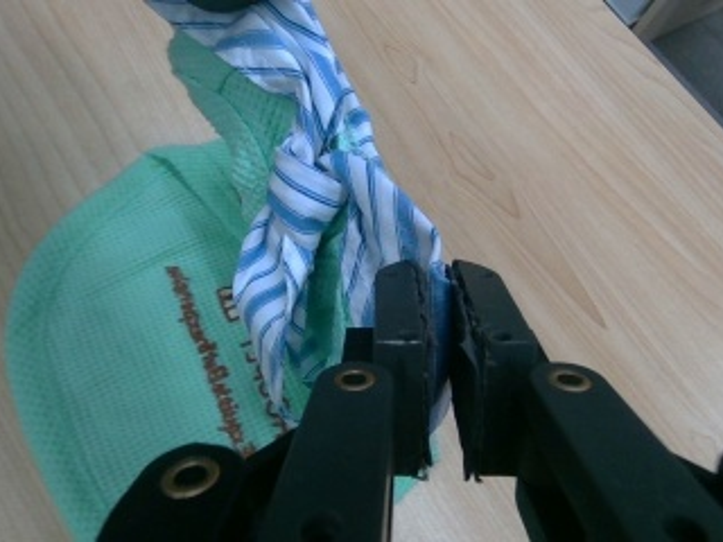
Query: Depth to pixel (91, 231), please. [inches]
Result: It's 8.3 in away.
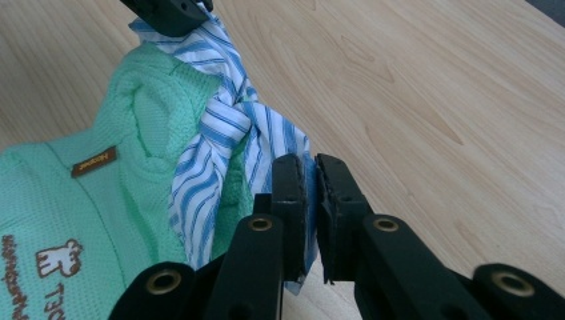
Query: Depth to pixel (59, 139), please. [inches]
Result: It's 7.8 in away.
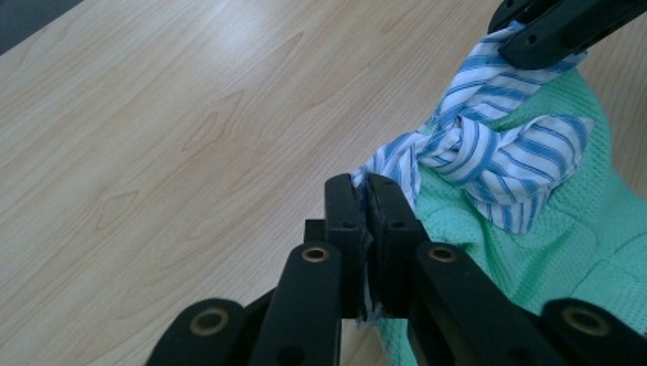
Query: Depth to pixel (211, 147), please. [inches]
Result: It's 8.6 in away.
